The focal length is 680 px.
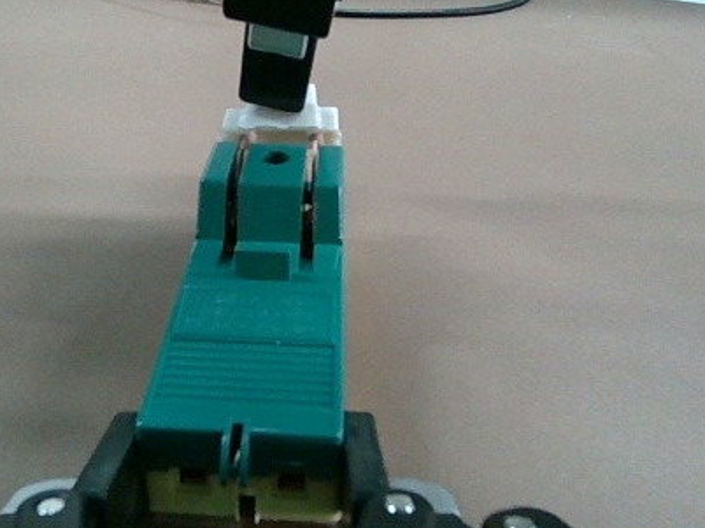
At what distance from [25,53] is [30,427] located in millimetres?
320

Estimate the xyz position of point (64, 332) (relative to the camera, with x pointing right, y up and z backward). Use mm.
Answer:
(-88, -21, -202)

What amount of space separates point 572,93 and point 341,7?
22.0 centimetres

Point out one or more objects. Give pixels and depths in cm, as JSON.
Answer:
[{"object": "dark-green load switch", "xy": [249, 325], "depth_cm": 16.4}]

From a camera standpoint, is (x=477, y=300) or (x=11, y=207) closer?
(x=477, y=300)

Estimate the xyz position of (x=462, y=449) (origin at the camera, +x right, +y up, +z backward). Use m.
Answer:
(0.027, -0.047, -0.177)

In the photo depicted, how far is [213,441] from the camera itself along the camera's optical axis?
140 mm

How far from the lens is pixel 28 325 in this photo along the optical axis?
20.3 centimetres

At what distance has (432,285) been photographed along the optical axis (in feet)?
0.769

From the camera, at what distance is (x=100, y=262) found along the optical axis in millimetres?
233

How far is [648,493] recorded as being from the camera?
171 millimetres

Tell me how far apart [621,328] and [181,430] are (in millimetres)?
146

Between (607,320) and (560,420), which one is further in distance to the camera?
(607,320)

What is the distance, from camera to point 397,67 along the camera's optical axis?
16.53 inches

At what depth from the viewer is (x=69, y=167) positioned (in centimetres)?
28.9

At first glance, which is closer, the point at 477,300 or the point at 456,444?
the point at 456,444

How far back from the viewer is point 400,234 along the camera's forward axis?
26.0 centimetres

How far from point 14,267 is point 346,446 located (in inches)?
5.77
